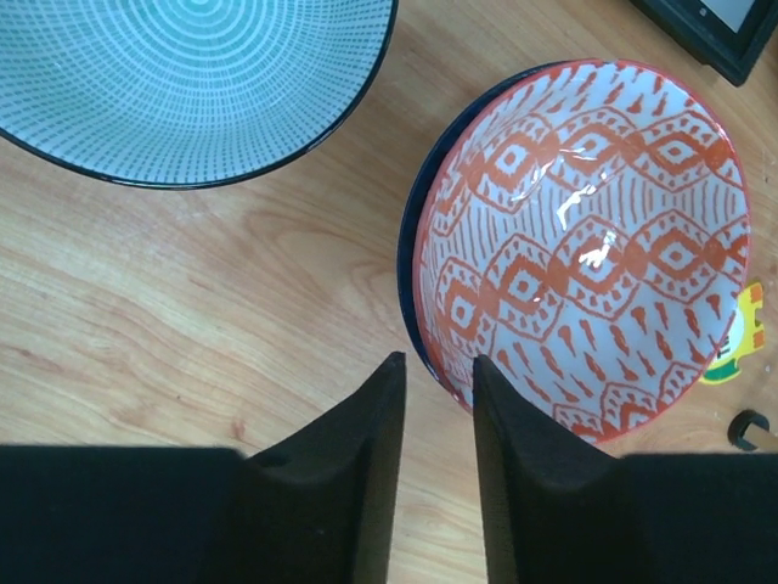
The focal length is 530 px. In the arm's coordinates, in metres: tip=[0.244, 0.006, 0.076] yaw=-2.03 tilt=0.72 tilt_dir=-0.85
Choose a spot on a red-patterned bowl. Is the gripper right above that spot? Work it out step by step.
Red-patterned bowl: pixel (582, 248)
Going straight down, the gripper lands at: (433, 359)
Offset right in the image ≈ 0.071 m
Offset up in the image ≈ 0.025 m
Image right, in the arm's axes = (cos(yaw), sin(yaw)) = (cos(-2.03), sin(-2.03)) = (-0.443, -0.896)
Image up, in the arm's axes = (-sin(yaw), cos(yaw)) = (0.896, -0.443)
Move = offset right * image right + offset up * image up = 0.071 * (-0.443, -0.896) + 0.025 * (0.896, -0.443) = (-0.009, -0.075) m
Goal = tip + move = (0.244, 0.006) + (-0.009, -0.075) = (0.235, -0.069) m
Distance to move = sqrt((-0.009)^2 + (-0.075)^2) = 0.076 m
Lined up (within 0.02 m)? 0.076 >= 0.02, so no
